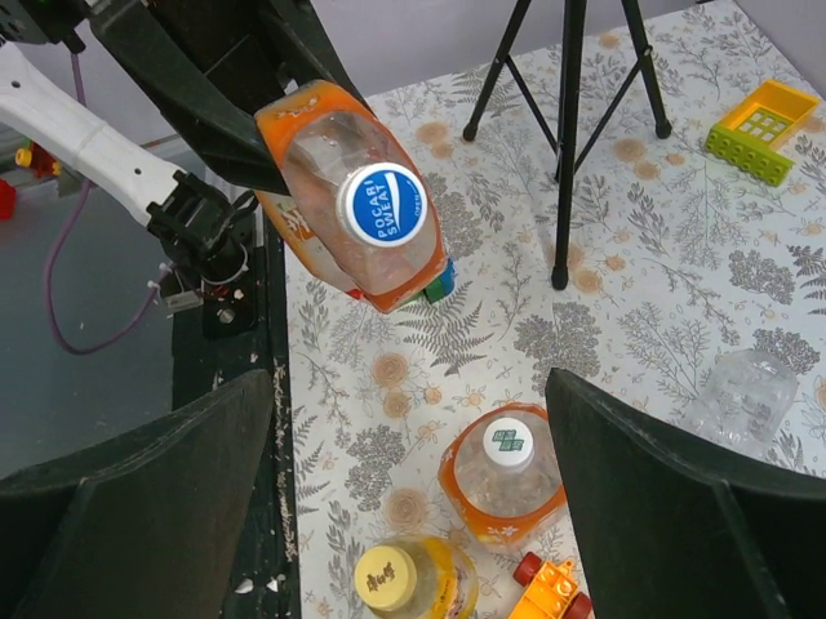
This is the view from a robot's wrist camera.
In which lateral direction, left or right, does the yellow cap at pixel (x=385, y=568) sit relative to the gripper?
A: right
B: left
B
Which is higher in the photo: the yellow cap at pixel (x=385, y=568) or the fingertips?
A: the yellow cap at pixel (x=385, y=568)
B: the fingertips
B
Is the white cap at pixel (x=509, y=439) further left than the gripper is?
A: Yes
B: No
B
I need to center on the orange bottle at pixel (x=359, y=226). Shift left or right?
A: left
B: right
A
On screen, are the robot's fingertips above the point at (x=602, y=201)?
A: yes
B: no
B
